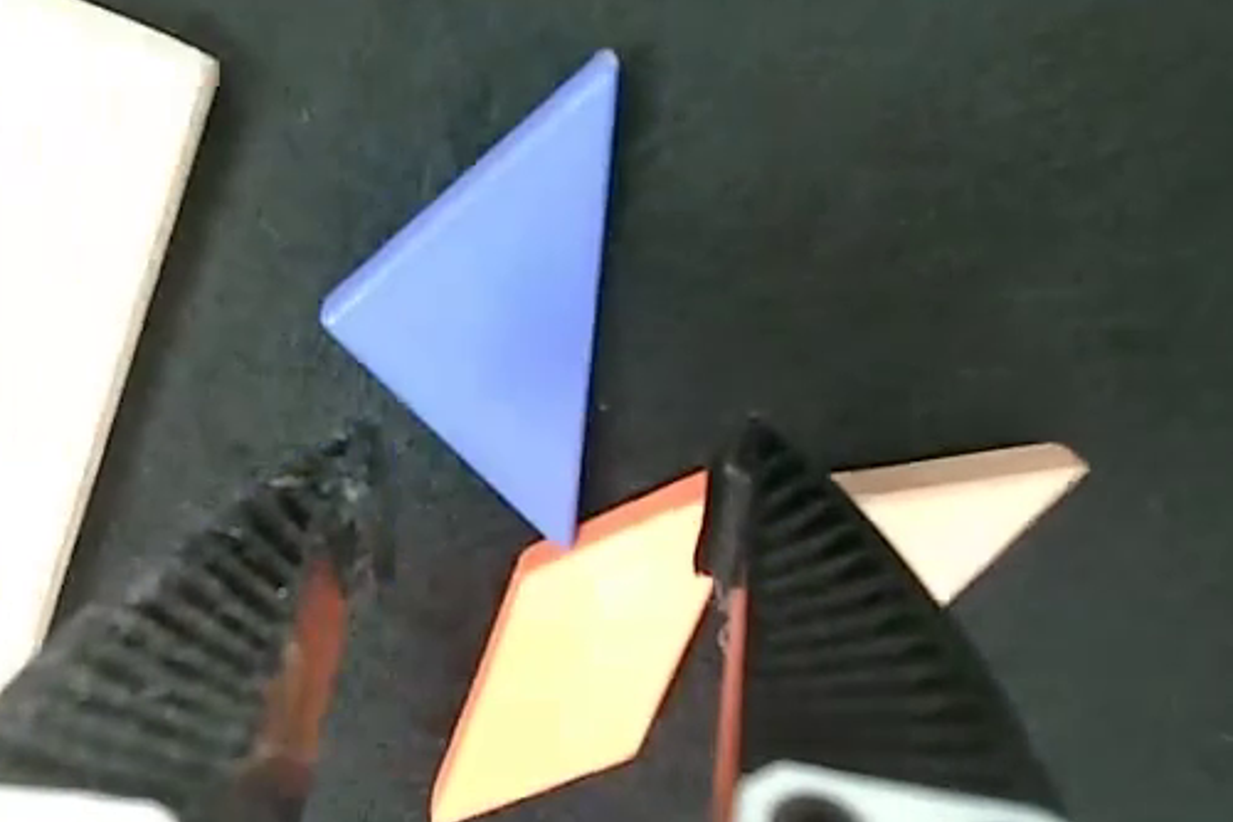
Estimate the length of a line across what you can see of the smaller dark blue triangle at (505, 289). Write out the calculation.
Physical size ≈ 3.2 cm
Edges: (350, 274), (596, 298)
Size in the image = √((596 - 350)² + (298 - 274)²) = 247 px
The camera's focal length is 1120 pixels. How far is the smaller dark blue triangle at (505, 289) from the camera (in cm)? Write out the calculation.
Depth = focal length · physical size / size in the image = 1120 · 3.2 / 247 = 14.5 cm
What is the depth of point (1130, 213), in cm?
14.4
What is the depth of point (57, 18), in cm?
13.3
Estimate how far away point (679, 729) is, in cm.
17.5
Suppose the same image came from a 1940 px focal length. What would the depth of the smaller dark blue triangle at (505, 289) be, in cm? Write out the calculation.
Depth = focal length · physical size / size in the image = 1940 · 3.2 / 247 = 25.1 cm
